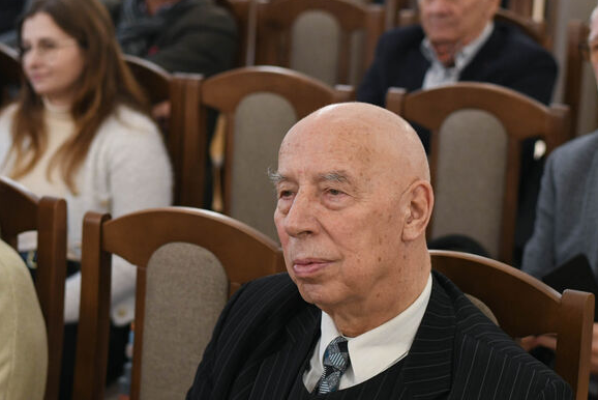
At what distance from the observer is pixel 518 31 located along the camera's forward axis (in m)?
3.22

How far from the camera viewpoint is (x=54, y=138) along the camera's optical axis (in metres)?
2.71

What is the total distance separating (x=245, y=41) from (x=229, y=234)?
1.91m

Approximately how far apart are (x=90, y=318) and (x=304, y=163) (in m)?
0.68

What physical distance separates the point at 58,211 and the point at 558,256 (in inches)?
35.2

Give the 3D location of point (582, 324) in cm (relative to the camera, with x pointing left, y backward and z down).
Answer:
(-36, -151, 16)

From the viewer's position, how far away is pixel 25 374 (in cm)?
184

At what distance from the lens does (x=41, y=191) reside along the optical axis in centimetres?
264

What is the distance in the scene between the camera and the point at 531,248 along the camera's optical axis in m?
2.20

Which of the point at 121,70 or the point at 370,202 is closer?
the point at 370,202

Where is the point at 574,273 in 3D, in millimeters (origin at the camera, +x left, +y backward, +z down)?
(-433, -1881, 114)

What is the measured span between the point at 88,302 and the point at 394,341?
2.23ft

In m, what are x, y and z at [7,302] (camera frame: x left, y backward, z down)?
(0.46, -1.85, 0.16)

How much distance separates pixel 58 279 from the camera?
6.47ft

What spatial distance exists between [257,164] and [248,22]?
1142 millimetres

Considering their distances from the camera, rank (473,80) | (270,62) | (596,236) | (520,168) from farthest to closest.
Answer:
(270,62) > (473,80) > (520,168) > (596,236)

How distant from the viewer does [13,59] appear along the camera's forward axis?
3030 mm

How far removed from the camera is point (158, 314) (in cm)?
184

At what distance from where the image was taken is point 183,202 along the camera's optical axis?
8.86 ft

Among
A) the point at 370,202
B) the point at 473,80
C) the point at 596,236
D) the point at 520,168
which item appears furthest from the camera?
the point at 473,80

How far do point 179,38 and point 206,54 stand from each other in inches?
3.9

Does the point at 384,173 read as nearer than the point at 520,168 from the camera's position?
Yes

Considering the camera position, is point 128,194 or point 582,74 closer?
point 128,194
